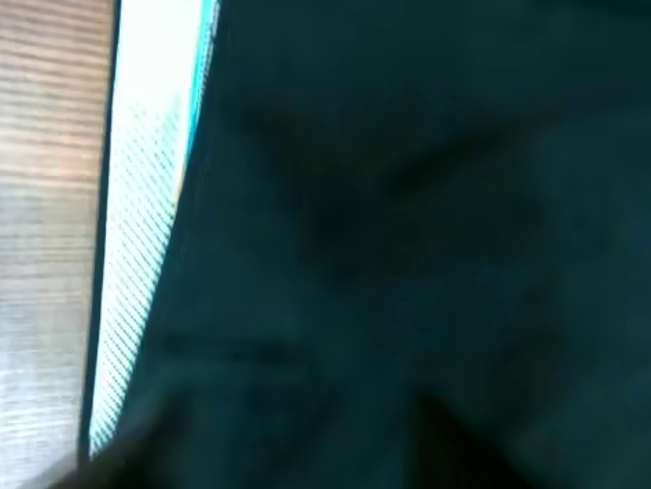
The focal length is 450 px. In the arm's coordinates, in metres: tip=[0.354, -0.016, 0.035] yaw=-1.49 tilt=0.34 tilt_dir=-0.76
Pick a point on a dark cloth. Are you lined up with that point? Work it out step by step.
Dark cloth: at (455, 245)
Spot straight below the gripper: (259, 319)
Gap right in the picture ≈ 0.071 m
Gap up in the picture ≈ 0.019 m
Picture right, in the arm's axes = (cos(yaw), sin(yaw)) = (cos(-1.49), sin(-1.49)) = (0.081, -0.997)
Picture up, in the arm's axes = (-sin(yaw), cos(yaw)) = (0.997, 0.081)
Move = gap right × picture right + gap up × picture up = 0.071 × (0.081, -0.997) + 0.019 × (0.997, 0.081) = (0.025, -0.069) m
Goal = tip + move = (0.354, -0.016) + (0.025, -0.069) = (0.379, -0.085) m
Distance to move = √(0.025² + (-0.069)²) = 0.073 m
Lined up (within 0.02 m)? 0.073 ≥ 0.02, so no
